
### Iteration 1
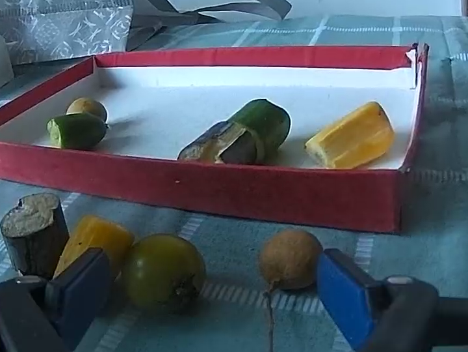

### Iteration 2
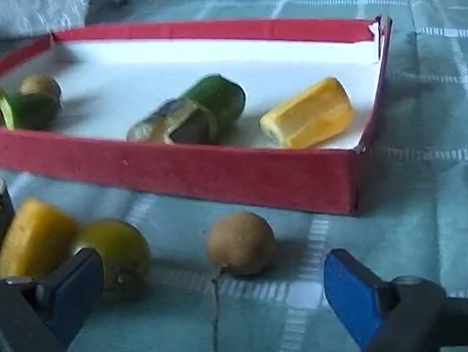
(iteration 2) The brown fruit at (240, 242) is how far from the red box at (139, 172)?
7.8 centimeters.

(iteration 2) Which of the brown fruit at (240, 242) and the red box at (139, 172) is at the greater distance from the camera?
The red box.

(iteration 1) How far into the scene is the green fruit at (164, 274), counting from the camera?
18.5 centimeters.

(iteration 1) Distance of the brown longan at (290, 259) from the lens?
19.3 centimeters.

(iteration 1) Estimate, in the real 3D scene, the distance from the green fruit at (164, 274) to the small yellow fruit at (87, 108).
20.7 centimeters.

